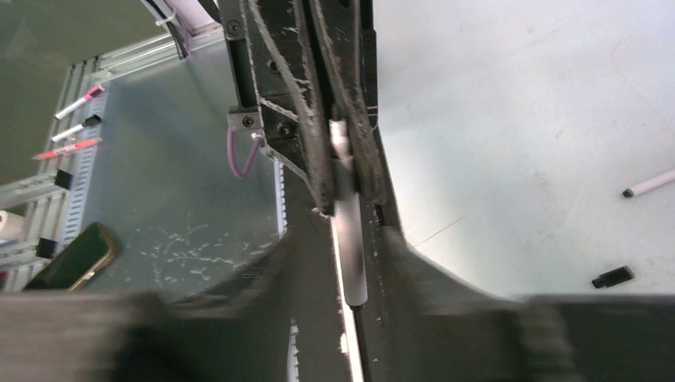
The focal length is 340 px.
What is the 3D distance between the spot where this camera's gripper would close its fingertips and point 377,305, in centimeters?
25.5

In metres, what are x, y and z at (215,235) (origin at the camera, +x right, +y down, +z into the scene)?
(-0.170, 0.059, 0.465)

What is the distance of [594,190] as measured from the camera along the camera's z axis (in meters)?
0.368

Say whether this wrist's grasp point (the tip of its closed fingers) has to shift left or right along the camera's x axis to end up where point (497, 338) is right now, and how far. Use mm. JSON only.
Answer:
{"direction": "right", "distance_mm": 23}

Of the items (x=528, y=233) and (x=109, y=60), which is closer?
(x=528, y=233)

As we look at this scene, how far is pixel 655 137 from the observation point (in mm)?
375

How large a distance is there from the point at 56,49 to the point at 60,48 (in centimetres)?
1.8

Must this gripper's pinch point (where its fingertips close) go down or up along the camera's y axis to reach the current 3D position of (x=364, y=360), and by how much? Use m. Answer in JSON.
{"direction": "down", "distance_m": 0.159}

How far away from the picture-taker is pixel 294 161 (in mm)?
151

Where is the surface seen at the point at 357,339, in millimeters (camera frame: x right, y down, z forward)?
(18, 159, 367)

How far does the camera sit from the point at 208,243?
1.514 feet

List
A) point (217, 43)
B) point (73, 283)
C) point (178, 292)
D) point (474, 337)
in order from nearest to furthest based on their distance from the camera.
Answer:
1. point (474, 337)
2. point (178, 292)
3. point (73, 283)
4. point (217, 43)

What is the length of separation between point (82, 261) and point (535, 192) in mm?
610

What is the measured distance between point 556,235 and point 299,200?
0.300 m

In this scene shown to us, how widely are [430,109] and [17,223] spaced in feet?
2.274

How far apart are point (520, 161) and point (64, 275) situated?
0.634 metres

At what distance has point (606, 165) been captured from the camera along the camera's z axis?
376 millimetres

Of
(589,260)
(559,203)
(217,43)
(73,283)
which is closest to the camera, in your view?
(589,260)

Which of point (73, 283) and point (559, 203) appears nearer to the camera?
point (559, 203)

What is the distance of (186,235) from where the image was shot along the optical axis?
47.6 cm

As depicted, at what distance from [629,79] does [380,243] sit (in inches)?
14.18

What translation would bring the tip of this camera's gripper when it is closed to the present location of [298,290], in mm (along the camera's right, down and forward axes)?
(-48, 98, 254)

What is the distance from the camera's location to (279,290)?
0.115 metres

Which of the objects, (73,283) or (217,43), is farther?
(217,43)

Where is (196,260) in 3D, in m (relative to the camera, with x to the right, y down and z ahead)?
(-0.192, 0.092, 0.454)

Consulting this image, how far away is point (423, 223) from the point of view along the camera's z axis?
0.404 m

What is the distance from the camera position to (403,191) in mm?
426
